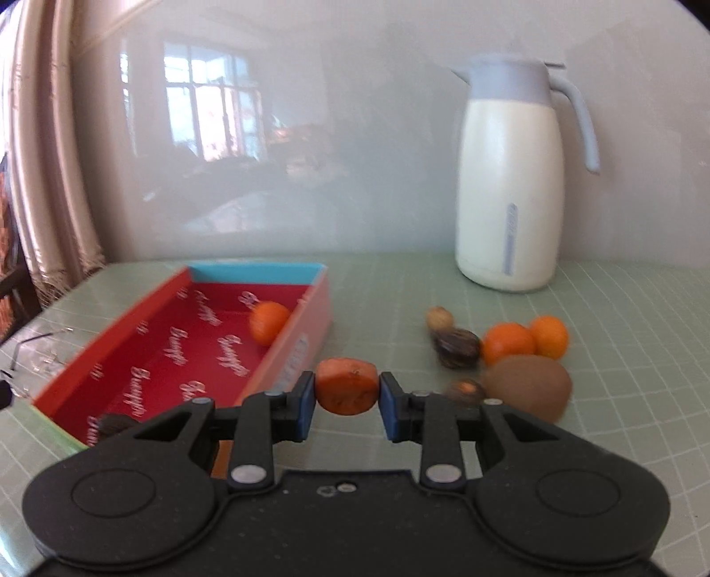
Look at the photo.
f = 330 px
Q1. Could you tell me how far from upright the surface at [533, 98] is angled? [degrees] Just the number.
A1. 9

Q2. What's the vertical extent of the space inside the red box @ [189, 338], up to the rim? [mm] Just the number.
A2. 54

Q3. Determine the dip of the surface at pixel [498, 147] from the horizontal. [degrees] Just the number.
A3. 81

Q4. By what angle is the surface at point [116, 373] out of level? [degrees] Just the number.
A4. 87

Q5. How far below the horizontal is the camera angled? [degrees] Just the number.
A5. 28

